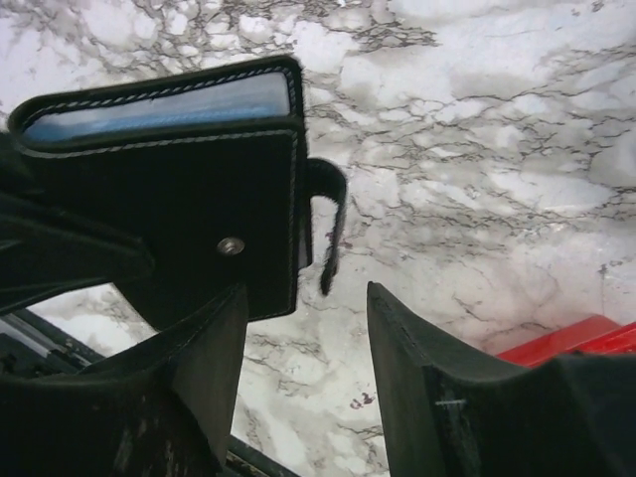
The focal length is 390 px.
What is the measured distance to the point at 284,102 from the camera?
0.346 feet

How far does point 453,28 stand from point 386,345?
28.2 cm

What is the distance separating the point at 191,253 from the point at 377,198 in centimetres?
20.3

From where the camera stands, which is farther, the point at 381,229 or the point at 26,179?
the point at 381,229

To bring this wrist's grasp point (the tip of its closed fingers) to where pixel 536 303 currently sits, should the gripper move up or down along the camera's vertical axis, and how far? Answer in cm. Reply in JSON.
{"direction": "down", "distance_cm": 2.4}

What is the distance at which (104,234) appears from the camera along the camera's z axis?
4.73 inches

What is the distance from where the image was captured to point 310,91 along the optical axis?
1.097 feet

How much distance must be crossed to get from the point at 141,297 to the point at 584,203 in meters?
0.277

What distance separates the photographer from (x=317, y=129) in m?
0.332

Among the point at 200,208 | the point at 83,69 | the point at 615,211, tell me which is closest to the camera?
the point at 200,208

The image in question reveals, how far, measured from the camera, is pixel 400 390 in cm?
7.8

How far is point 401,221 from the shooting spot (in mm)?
306

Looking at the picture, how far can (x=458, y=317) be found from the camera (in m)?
0.292

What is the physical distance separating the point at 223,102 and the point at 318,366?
272 mm

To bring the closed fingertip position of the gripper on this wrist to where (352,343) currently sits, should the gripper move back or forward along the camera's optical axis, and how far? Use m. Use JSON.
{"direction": "forward", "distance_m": 0.173}

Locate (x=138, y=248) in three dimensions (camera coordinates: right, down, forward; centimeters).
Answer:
(-5.9, 0.2, 12.6)

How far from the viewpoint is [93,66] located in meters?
0.428

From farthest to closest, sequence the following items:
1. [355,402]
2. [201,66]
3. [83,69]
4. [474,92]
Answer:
[83,69], [201,66], [355,402], [474,92]

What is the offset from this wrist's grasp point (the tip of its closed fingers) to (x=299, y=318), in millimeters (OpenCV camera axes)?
(-13, 48, 190)

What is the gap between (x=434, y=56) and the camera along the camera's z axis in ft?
0.973

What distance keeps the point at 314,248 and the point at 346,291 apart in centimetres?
4.5

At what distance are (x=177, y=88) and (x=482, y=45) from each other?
0.263 m

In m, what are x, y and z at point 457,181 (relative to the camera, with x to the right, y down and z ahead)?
(0.102, -0.045, 0.291)

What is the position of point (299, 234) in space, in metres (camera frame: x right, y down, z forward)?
(-0.008, -0.003, 0.138)

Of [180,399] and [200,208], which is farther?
[200,208]

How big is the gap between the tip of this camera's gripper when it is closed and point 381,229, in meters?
0.174

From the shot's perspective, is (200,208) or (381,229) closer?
(200,208)
